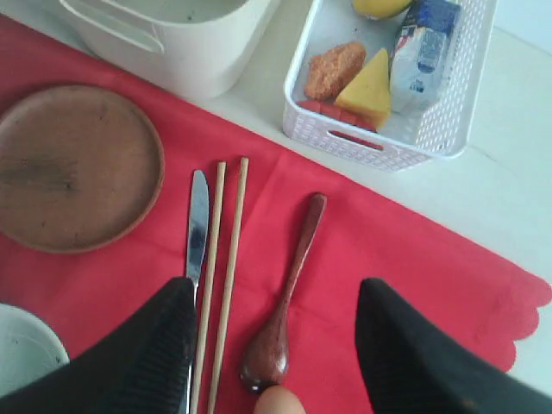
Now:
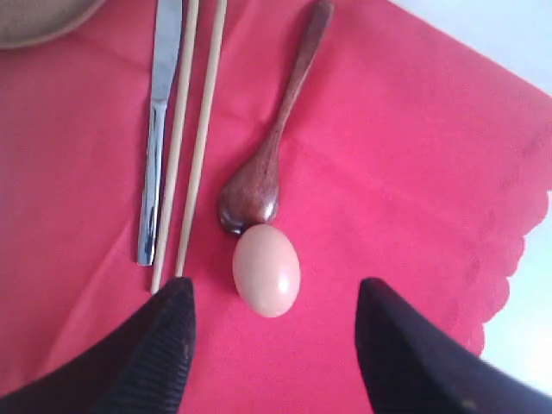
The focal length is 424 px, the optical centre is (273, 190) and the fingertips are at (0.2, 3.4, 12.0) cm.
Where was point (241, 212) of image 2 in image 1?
[258, 375]
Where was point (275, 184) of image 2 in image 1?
[285, 348]
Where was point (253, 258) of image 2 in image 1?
[269, 412]
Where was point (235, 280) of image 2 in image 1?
out of view
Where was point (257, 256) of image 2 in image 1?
[272, 412]
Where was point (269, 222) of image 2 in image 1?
[281, 383]
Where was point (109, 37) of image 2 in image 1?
[154, 233]
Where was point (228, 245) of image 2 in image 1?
[249, 403]
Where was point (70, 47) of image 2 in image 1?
[125, 243]
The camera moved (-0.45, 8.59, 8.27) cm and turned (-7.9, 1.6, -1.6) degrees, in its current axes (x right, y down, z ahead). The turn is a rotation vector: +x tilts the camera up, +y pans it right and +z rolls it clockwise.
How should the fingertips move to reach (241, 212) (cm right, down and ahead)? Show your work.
In image 1: (258, 375)
Lens distortion: small
Without the rotation = (258, 375) rotated by (7.9, -1.6, 1.6) degrees = (243, 309)
Shift in y = 309 - 212 = 97 px
Pixels from centre = 309 - 190 = 119 px
Depth = (focal length * move down - pixels from centre * move ahead) / shift = (424 * 8.59 - 119 * 8.27) / 97 = (3642.16 - 984.13) / 97 = 2658.03 / 97 = 27.4 cm
Right of the camera = (x - centre x) * depth / focal length = (241 - 273) * 27.4 / 424 = -2.1 cm
Down from the camera = (y - centre y) * depth / focal length = (212 - 190) * 27.4 / 424 = 1.4 cm
Offset = (right, down, depth) - fingertips = (-2.1, 1.4, 27.4) - (0.2, 3.4, 12.0) = (-2.3, -2.0, 15.4) cm
Would the fingertips close on that exact spot? no
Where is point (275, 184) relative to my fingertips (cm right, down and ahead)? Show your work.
In image 1: (285, 348)
Lens distortion: small
Without the rotation = (285, 348) rotated by (7.9, -1.6, 1.6) degrees = (269, 284)
Shift in y = 284 - 184 = 100 px
Pixels from centre = 284 - 190 = 94 px
Depth = (focal length * move down - pixels from centre * move ahead) / shift = (424 * 8.59 - 94 * 8.27) / 100 = (3642.16 - 777.38) / 100 = 2864.78 / 100 = 28.6 cm
Right of the camera = (x - centre x) * depth / focal length = (275 - 273) * 28.6 / 424 = 0.1 cm
Down from the camera = (y - centre y) * depth / focal length = (184 - 190) * 28.6 / 424 = -0.4 cm
Offset = (right, down, depth) - fingertips = (0.1, -0.4, 28.6) - (0.2, 3.4, 12.0) = (-0.1, -3.8, 16.6) cm
Would the fingertips close on that exact spot? no
